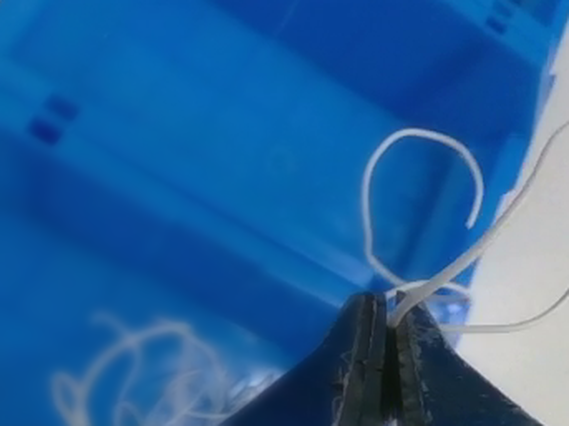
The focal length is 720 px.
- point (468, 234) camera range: 363 millimeters.
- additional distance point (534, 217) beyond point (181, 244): 152 millimeters.
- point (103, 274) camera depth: 358 millimeters.
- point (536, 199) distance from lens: 445 millimeters.
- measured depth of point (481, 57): 344 millimeters.
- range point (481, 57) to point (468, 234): 90 millimeters.
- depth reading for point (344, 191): 405 millimeters.
